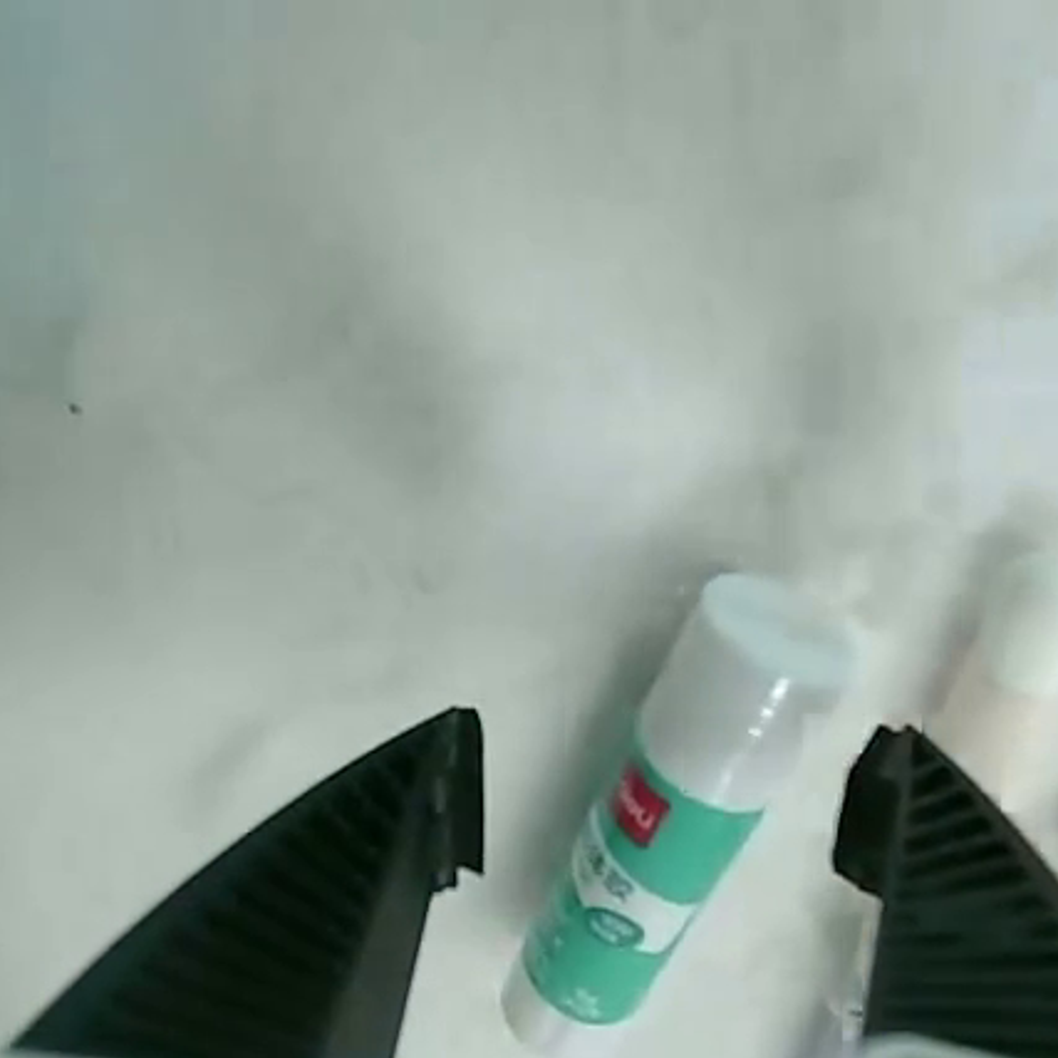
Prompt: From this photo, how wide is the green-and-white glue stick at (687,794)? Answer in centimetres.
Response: I'd say 2cm.

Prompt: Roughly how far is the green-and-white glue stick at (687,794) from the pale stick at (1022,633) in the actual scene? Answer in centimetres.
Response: I'd say 5cm.

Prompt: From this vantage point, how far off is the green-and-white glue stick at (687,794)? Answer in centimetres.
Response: Approximately 15cm.

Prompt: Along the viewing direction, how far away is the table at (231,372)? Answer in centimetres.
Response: It's 14cm away.

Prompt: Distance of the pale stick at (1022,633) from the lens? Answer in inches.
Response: Roughly 6in.

